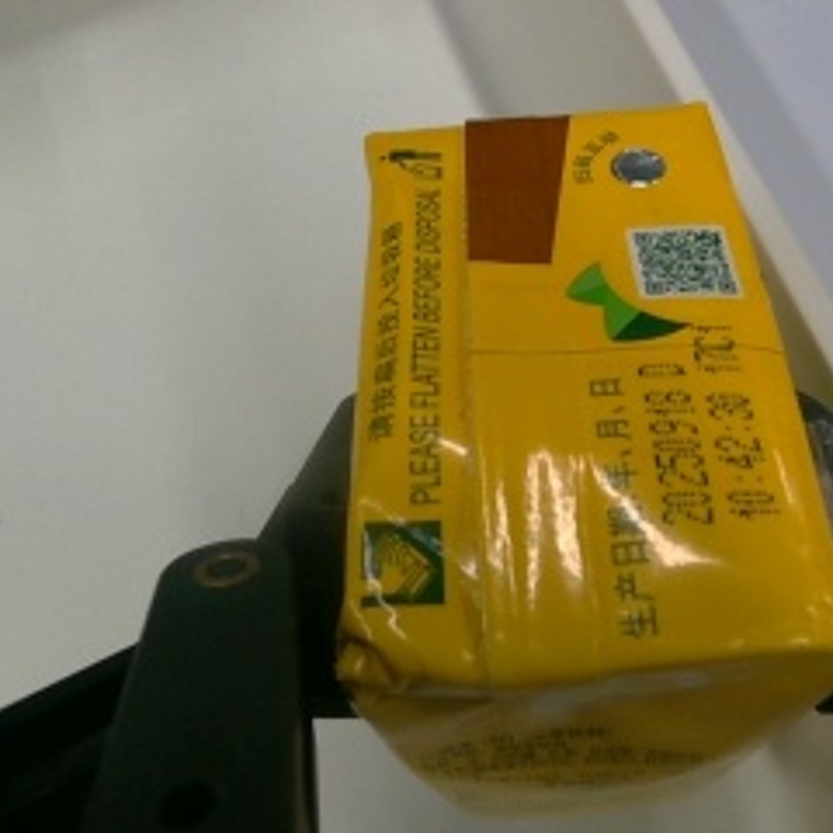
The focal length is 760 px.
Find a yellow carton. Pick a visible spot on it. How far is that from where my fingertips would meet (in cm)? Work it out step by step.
Where the fingertips would meet: pixel (589, 459), depth ≈ 11.2 cm
Yellow carton: pixel (605, 616), depth ≈ 6.4 cm
Forward = object depth - fingertip depth = 6.4 - 11.2 = -4.8 cm
Right of the fingertips ≈ -0.2 cm
Down from the fingertips ≈ 1.1 cm
Distance = sqrt(forward^2 + right^2 + down^2) = sqrt((-4.8)^2 + (-0.2)^2 + 1.1^2) = 4.9 cm
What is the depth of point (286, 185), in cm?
21.2
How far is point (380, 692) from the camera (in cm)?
6.4
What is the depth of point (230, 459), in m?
0.190
